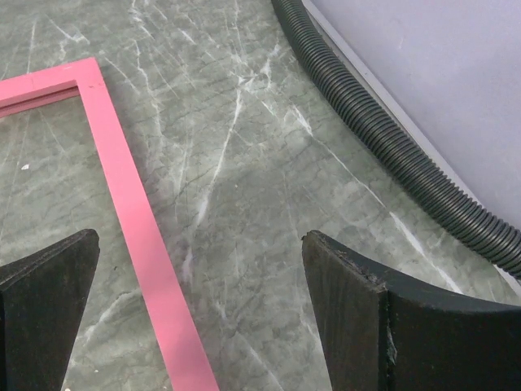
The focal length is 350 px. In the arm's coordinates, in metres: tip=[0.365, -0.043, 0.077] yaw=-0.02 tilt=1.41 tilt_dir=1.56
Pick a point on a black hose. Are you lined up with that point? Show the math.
Black hose: pixel (501, 243)
Spot straight below the gripper: (206, 287)
Error right in the image ~ 0.173 m
Error up in the image ~ 0.020 m
Image right, in the arm's axes = (cos(yaw), sin(yaw)) = (cos(-0.02), sin(-0.02)) = (1.000, -0.020)
Image up, in the arm's axes = (-sin(yaw), cos(yaw)) = (0.020, 1.000)
Move = error right * image right + error up * image up = 0.173 * (1.000, -0.020) + 0.020 * (0.020, 1.000) = (0.173, 0.017) m
Goal = tip + move = (0.365, -0.043) + (0.173, 0.017) = (0.538, -0.026) m
Length of the move = sqrt(0.173**2 + 0.017**2) = 0.174 m
Lined up (within 0.02 m)? 0.174 >= 0.02, so no
